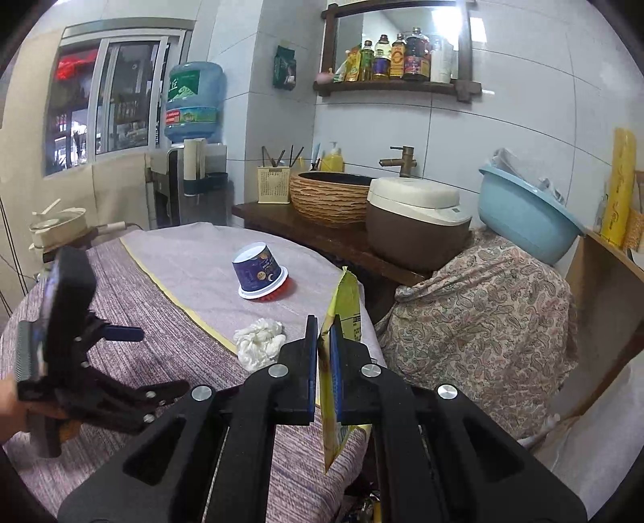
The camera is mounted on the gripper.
Input: Pixel (x=213, y=213) and pixel (x=397, y=101): which is further from the camera? Answer in a sentence.
Output: Comparing pixel (x=213, y=213) with pixel (x=397, y=101), the object at greater depth is pixel (x=213, y=213).
Input: Say the depth of pixel (x=351, y=414). Use cm. Answer in a sentence.
Output: In this image, the depth of pixel (x=351, y=414) is roughly 6.3 cm.
Input: Tell me the distance between pixel (x=169, y=207) and pixel (x=272, y=190). Use cm. Tell me briefly.
Output: Straight-line distance, pixel (x=169, y=207) to pixel (x=272, y=190): 47.4 cm.
